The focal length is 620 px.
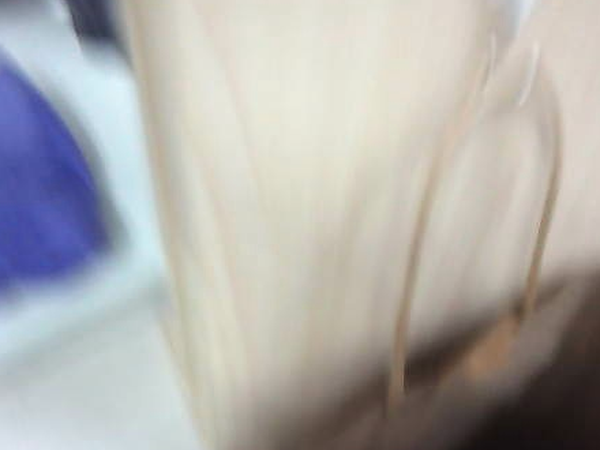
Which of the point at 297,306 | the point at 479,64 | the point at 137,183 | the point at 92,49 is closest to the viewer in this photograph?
the point at 479,64

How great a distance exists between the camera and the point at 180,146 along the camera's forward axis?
147 mm

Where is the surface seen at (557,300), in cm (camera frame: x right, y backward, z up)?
(10.9, -26.9, -3.3)

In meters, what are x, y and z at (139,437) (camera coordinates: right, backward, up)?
(-0.089, -0.335, -0.118)

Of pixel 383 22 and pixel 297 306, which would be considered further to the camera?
pixel 297 306

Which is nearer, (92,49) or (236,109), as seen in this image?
(236,109)

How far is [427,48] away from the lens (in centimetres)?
15.4

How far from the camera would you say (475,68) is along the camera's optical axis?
0.542ft

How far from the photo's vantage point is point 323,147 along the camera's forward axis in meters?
0.162

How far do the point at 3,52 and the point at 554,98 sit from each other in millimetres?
430

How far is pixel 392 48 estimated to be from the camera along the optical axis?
0.149 meters

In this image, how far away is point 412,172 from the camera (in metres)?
0.183

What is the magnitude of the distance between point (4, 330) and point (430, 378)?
0.704ft

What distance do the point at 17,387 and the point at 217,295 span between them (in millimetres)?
225

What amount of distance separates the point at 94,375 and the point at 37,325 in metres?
0.055

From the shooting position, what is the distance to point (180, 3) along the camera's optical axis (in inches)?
4.80

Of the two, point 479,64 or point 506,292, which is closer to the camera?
point 479,64

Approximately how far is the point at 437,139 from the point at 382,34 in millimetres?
43

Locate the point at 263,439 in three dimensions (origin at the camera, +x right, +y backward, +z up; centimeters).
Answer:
(-1.5, -25.7, -9.1)

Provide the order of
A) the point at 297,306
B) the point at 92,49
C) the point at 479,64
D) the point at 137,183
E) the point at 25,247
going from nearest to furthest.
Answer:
the point at 479,64 < the point at 297,306 < the point at 25,247 < the point at 137,183 < the point at 92,49

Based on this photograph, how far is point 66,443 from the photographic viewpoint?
32.8 cm

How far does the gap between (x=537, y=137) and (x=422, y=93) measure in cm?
5.4

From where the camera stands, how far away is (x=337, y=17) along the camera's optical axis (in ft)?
0.451
